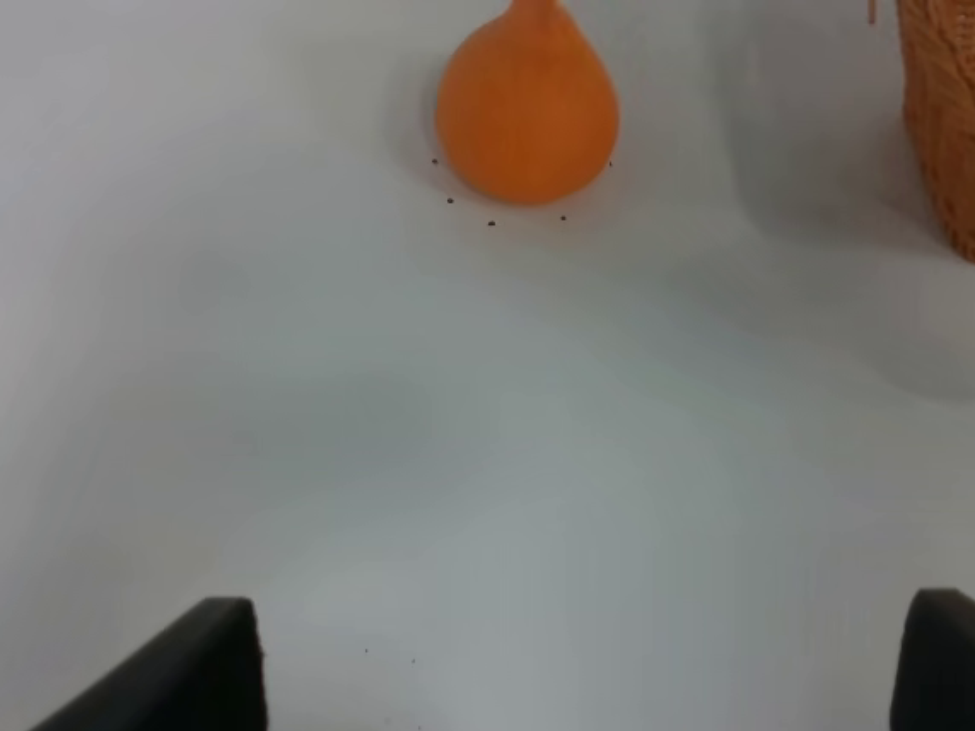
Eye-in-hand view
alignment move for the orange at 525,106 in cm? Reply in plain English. 1.4 cm left and 2.4 cm up.
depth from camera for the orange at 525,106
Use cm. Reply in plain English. 43.9 cm or so.
